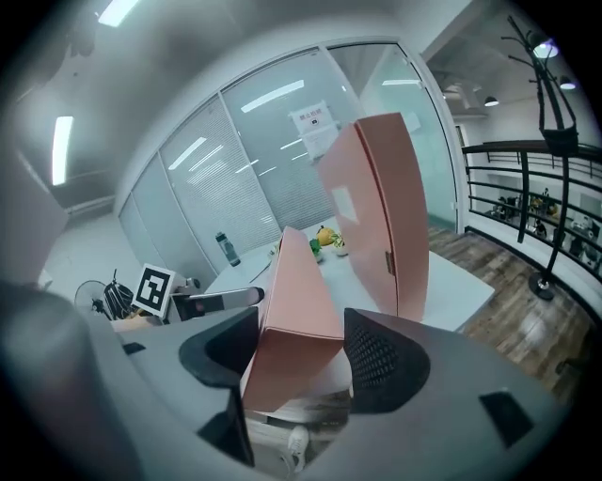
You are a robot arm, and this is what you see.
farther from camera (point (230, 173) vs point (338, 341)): point (230, 173)
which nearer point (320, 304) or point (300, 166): point (320, 304)
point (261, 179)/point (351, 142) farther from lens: point (261, 179)
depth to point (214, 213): 56.5 inches
